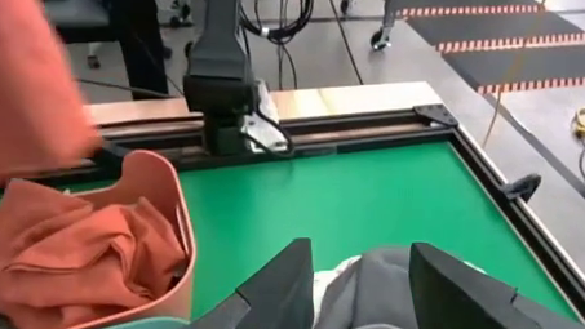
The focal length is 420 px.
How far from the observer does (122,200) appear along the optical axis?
467mm

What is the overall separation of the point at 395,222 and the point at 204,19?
355 millimetres

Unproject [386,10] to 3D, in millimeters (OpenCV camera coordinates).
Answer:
(616, -992, 2715)

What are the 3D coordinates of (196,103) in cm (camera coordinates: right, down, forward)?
(-11.9, -7.6, 54.3)

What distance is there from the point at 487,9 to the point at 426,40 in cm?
98.0

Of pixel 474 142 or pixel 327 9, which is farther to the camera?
pixel 327 9

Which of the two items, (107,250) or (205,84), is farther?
(205,84)

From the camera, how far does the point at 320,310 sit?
1.323 feet

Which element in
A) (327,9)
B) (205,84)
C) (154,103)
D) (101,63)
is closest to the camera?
(205,84)

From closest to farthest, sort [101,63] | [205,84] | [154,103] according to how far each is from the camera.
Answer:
[205,84] → [154,103] → [101,63]

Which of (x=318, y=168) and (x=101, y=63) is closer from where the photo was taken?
(x=318, y=168)

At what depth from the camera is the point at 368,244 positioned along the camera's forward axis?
0.520 metres

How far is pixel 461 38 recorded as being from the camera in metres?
3.083

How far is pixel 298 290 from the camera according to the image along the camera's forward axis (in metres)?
0.078

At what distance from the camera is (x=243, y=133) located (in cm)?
59.8

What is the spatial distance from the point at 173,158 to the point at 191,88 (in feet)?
0.399

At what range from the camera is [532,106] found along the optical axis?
244.9 centimetres

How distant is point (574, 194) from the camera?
1.894 meters

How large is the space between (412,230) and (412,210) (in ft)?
0.117

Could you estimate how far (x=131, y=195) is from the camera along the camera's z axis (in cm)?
46.4

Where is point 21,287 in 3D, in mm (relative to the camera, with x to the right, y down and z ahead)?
(-209, 95, 334)

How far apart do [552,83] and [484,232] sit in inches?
104.90

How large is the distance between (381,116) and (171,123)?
340mm
